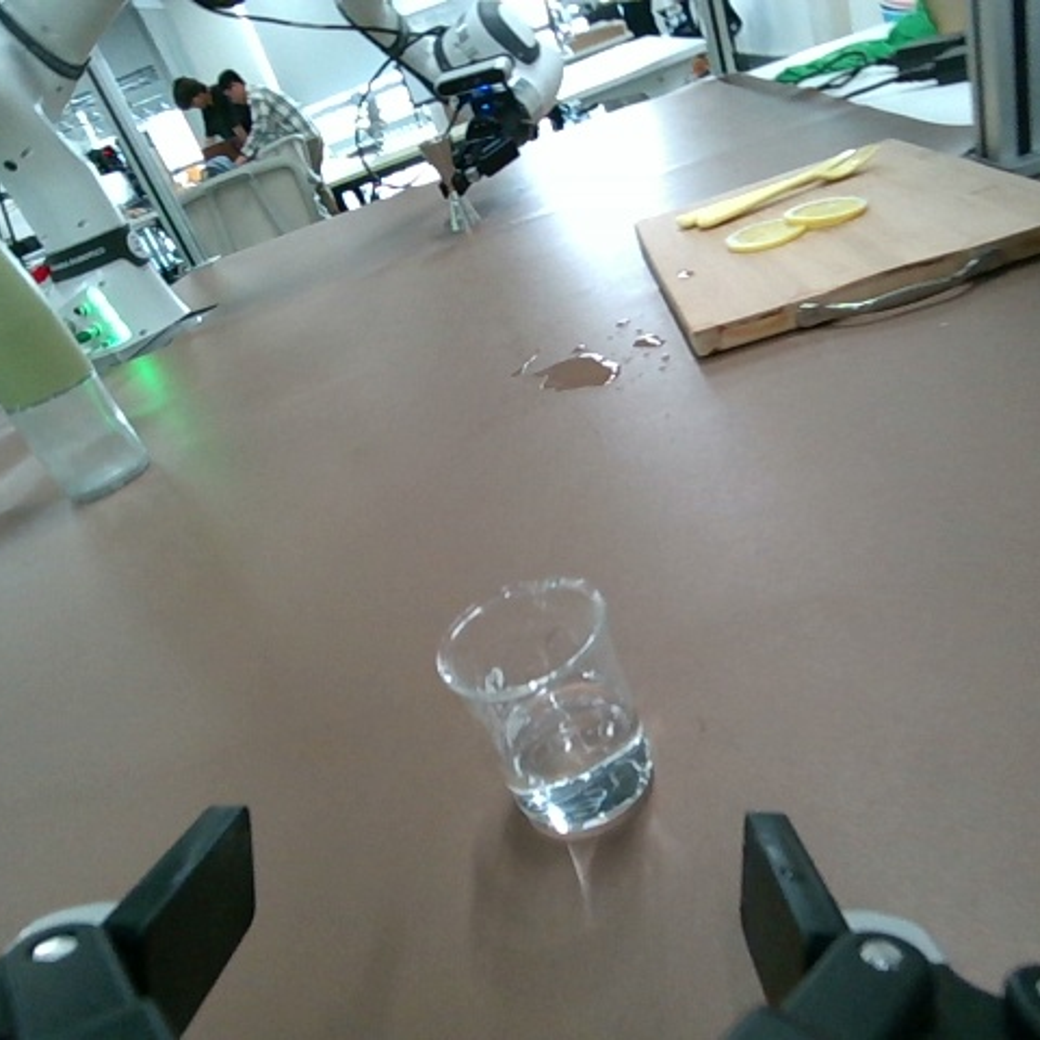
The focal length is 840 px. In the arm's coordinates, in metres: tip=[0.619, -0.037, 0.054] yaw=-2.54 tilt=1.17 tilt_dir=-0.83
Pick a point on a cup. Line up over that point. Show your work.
Cup: at (557, 768)
Spot straight below the gripper: (602, 1007)
Offset right in the image ≈ -0.002 m
Offset up in the image ≈ 0.051 m
Image right, in the arm's axes = (cos(yaw), sin(yaw)) = (cos(-2.54), sin(-2.54)) = (-0.824, -0.566)
Image up, in the arm's axes = (-sin(yaw), cos(yaw)) = (0.566, -0.824)
Move = offset right × image right + offset up × image up = -0.002 × (-0.824, -0.566) + 0.051 × (0.566, -0.824) = (0.031, -0.041) m
Goal = tip + move = (0.619, -0.037) + (0.031, -0.041) = (0.650, -0.078) m
Distance to move = √(0.031² + (-0.041)²) = 0.051 m
Already lined up (within 0.02 m)? 0.051 ≥ 0.02, so no
